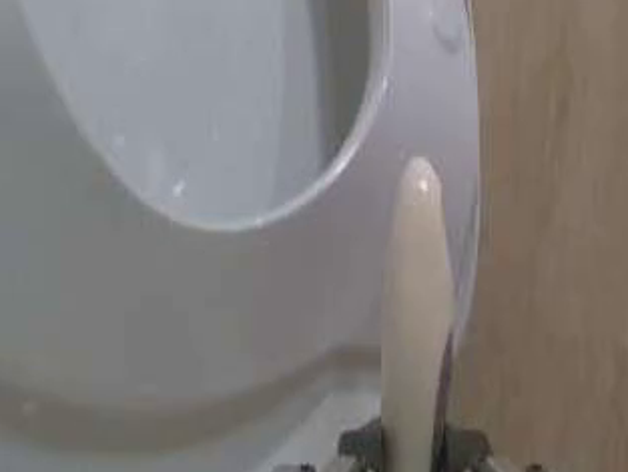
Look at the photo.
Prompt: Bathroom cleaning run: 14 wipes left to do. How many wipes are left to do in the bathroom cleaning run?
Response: 14 wipes

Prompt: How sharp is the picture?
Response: The picture is soft and blurry, with little fine detail.

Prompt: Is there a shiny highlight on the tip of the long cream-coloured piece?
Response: Yes, there is a bright highlight on its rounded tip.

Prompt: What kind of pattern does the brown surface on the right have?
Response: It has a streaky pattern that looks like wood grain.

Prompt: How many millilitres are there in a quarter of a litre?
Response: There are 250 millilitres in a quarter of a litre.

Prompt: How far is the spot near column 414, row 338 from me, looking through this camera?
Response: About 7.7 in.

Prompt: How much distance separates the camera from pixel column 606, row 256?
Response: About 25.9 in.

